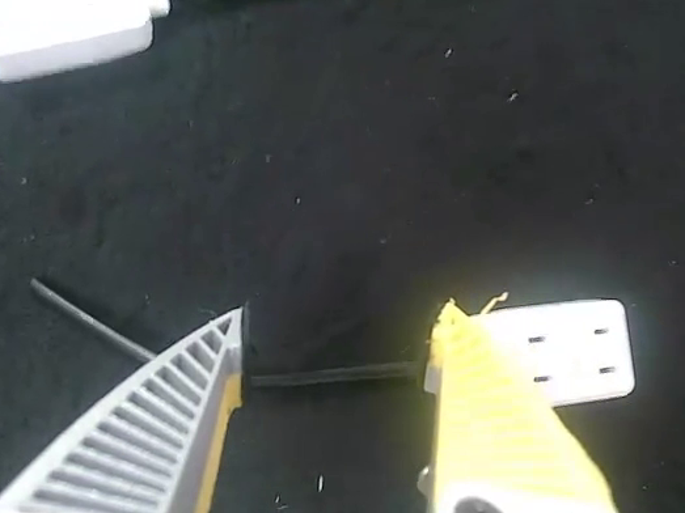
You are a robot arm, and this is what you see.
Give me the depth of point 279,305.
Depth: 190 millimetres.

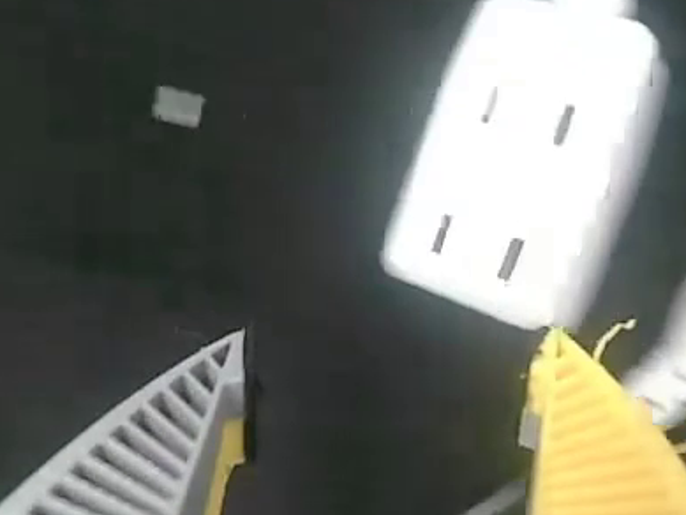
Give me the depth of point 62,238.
Depth: 155 millimetres.

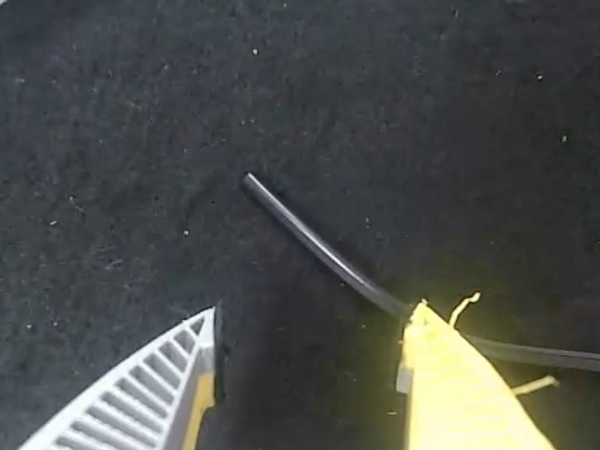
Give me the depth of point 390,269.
Depth: 153 millimetres.

